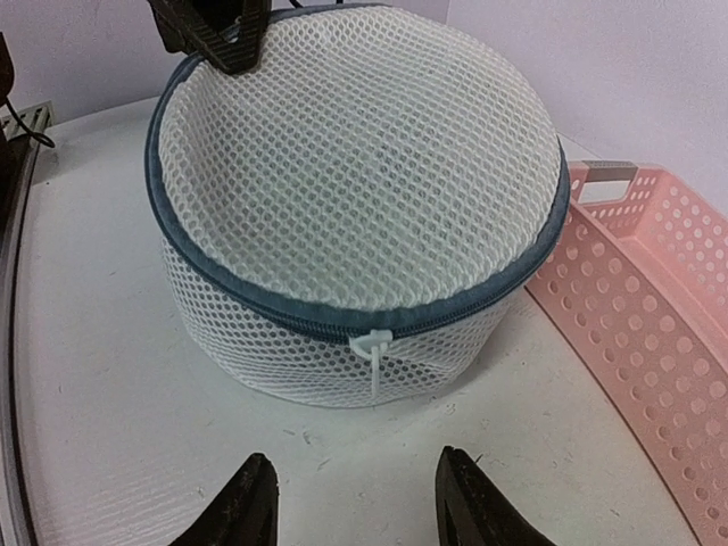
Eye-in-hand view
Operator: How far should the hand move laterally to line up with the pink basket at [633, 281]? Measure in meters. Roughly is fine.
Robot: Best guess: 0.15 meters to the right.
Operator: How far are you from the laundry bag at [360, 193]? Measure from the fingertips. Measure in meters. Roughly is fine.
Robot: 0.08 meters from the fingertips.
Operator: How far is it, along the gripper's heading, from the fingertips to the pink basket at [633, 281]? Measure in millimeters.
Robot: 90 millimeters along the approach axis.
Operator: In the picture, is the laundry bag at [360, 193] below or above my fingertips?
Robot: The laundry bag at [360, 193] appears above the fingertips in the picture.
